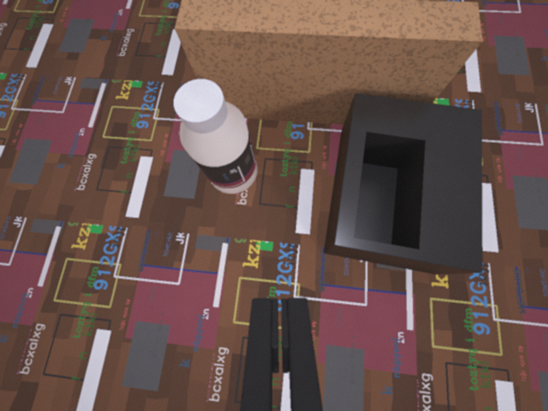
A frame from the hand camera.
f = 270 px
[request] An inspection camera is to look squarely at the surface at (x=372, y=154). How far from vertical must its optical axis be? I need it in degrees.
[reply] 90 degrees
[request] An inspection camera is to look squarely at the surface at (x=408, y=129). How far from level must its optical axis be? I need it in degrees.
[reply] 90 degrees
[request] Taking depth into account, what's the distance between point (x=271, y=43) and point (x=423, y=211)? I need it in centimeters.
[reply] 15.6cm
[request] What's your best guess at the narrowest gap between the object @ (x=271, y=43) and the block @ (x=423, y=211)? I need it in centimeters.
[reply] 0.7cm
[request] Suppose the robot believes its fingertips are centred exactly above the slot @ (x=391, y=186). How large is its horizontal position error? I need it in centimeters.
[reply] 10.8cm
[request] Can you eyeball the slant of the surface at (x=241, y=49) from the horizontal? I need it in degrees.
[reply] 90 degrees
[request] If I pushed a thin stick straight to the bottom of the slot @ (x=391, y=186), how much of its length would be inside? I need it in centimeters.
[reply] 5.4cm
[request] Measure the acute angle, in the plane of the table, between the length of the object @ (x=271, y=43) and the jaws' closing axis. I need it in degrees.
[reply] 7 degrees
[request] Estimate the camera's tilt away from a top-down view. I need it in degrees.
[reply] 16 degrees
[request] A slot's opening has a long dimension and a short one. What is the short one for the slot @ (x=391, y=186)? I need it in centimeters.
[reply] 4.4cm
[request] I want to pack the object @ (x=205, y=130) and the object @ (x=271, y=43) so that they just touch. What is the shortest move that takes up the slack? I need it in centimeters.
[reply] 3.3cm
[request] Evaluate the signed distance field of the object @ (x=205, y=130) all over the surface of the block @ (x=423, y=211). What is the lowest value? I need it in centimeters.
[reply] 7.4cm
